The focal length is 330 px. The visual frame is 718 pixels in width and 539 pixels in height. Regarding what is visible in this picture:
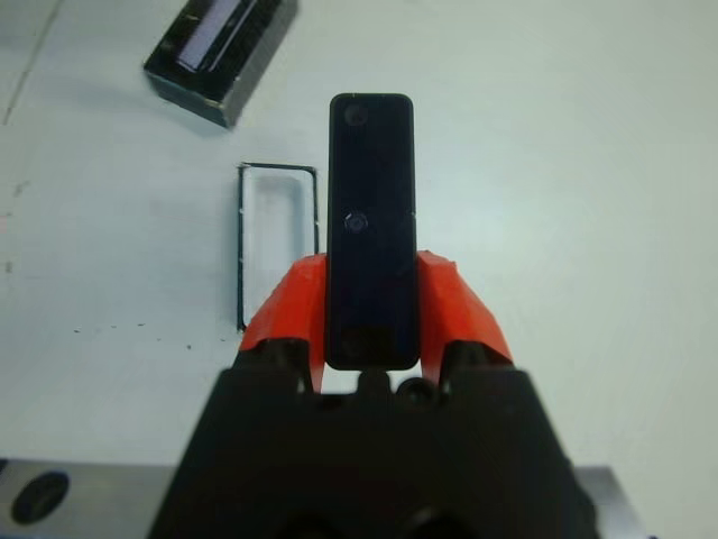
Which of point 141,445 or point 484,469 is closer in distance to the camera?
point 484,469

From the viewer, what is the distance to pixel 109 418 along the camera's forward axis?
194 millimetres

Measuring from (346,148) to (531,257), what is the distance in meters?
0.20

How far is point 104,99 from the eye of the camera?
21.0 centimetres

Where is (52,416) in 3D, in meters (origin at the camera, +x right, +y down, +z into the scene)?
(-0.183, 0.072, 0.189)

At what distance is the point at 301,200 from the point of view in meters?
0.22

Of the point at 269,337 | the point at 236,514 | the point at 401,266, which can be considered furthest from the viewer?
the point at 401,266

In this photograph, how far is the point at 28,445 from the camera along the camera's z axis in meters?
0.18

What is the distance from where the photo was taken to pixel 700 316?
28.1cm

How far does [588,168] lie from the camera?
273 mm

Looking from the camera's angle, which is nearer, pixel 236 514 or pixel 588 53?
pixel 236 514

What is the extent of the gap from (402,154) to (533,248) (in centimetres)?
18.9

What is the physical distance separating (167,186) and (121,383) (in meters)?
0.12

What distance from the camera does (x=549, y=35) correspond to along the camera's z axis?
0.28m

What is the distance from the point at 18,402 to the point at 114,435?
0.187ft

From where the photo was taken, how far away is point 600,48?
0.29 metres

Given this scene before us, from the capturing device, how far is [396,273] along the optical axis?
0.346 feet

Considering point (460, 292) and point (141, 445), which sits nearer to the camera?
point (460, 292)

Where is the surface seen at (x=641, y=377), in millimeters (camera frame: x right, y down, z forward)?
(215, 69, 264)

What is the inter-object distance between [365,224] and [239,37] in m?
0.18

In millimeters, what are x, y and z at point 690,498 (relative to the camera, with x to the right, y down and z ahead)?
(262, 169, 262)

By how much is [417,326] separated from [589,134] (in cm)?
27.9

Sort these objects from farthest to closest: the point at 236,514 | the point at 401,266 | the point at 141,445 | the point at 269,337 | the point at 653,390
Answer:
the point at 653,390, the point at 141,445, the point at 401,266, the point at 269,337, the point at 236,514
